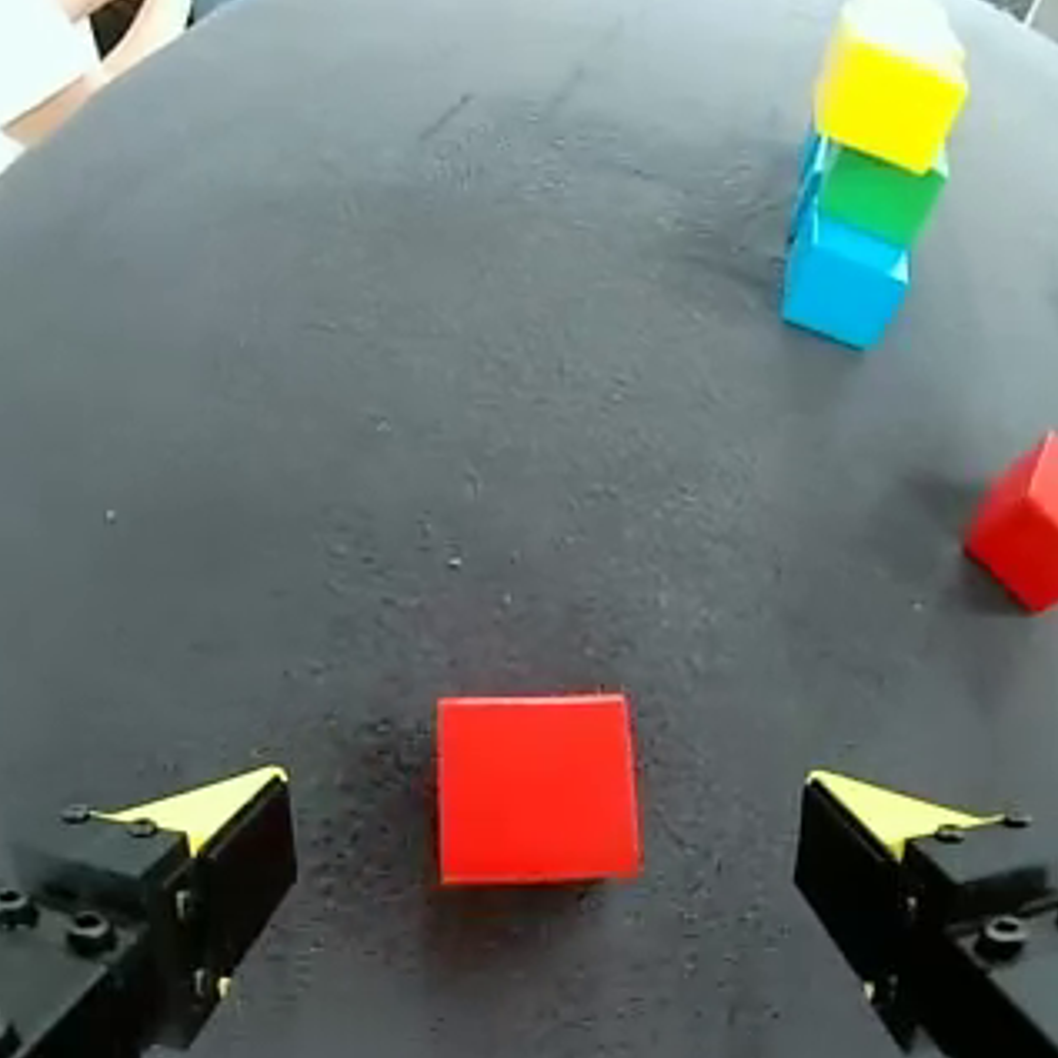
A person facing the same way as the camera: which side of the blue cube at (849, 278) is the red cube at (535, 779) on for them, right or left? Answer: left
For an arm entering from the right edge of the camera's view, which of the red cube at (535, 779) or the yellow cube at (892, 85) is first in line? Answer: the yellow cube
Stretching a string straight from the camera to each, which of the red cube at (535, 779) or the green cube at (869, 195) needs less string? Answer: the red cube
Does reaching the blue cube at (849, 278) with the camera take a longer move than reaching the red cube at (535, 779)? Answer: yes
